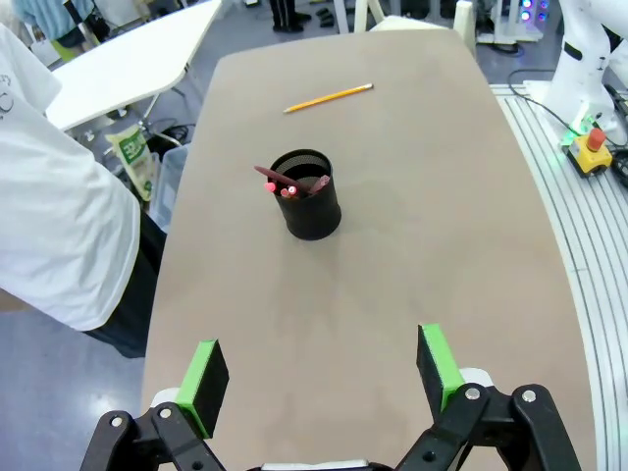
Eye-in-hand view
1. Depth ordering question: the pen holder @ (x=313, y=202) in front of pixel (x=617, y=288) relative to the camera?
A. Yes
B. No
A
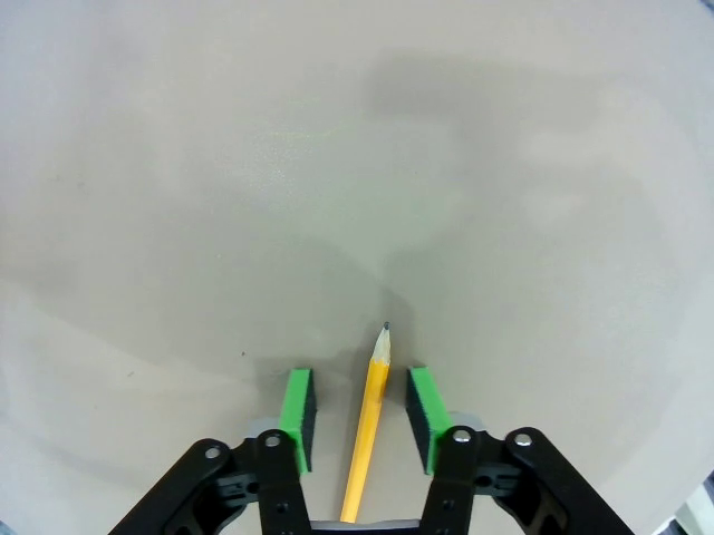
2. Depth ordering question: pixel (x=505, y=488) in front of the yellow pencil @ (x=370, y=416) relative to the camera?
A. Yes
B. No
A
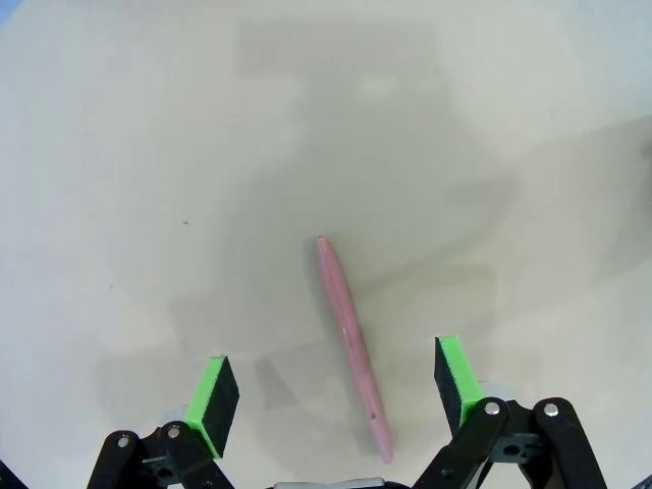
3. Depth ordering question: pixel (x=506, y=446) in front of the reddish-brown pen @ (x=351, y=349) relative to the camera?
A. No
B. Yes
B
